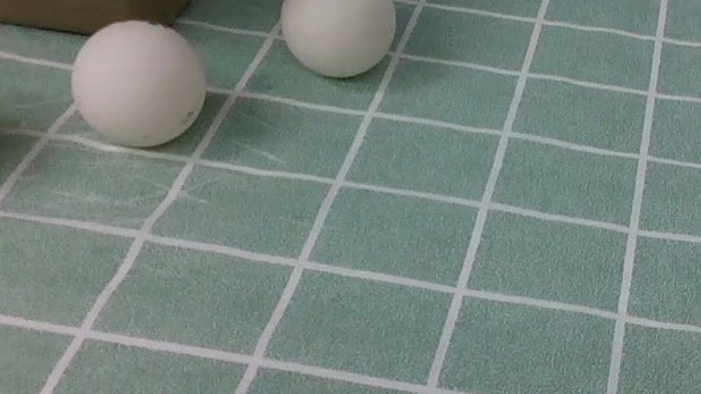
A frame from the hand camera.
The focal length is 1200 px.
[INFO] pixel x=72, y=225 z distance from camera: 37.6 centimeters
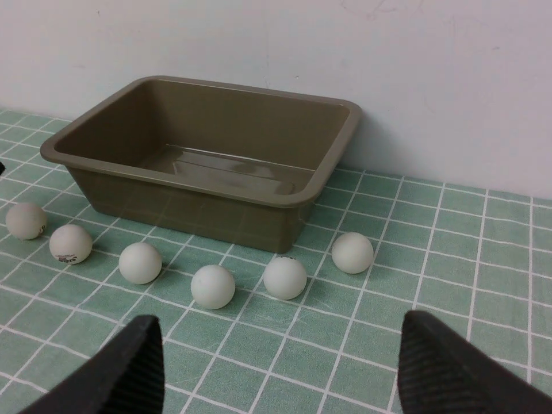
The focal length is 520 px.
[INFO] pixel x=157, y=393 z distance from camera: 11.3 centimeters
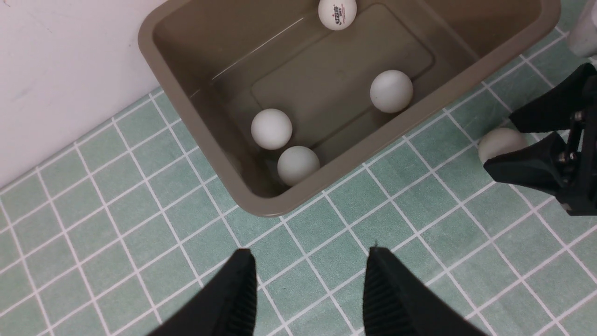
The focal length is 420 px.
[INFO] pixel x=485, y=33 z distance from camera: 41.1 centimeters
